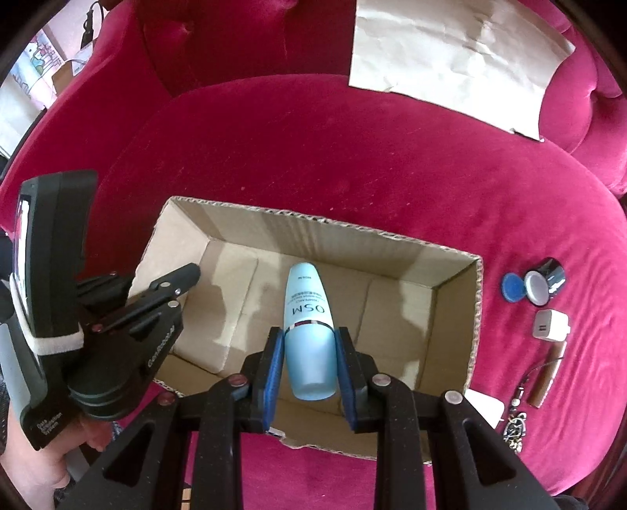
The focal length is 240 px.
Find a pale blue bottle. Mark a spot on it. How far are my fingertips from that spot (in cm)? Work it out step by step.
Where the fingertips would meet: at (312, 338), depth ≈ 12.9 cm
Pale blue bottle: at (308, 314), depth ≈ 11.4 cm
Ahead = object depth - fingertip depth = 11.4 - 12.9 = -1.5 cm
Right of the fingertips ≈ -0.2 cm
Down from the fingertips ≈ -1.6 cm
Distance = √(ahead² + right² + down²) = √((-1.5)² + (-0.2)² + (-1.6)²) = 2.2 cm
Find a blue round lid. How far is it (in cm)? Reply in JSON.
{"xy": [513, 287], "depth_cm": 16.1}
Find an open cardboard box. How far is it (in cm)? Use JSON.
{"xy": [475, 314], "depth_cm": 10.4}
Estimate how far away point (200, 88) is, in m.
0.328
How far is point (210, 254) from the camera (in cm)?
20.3
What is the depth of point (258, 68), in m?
0.289
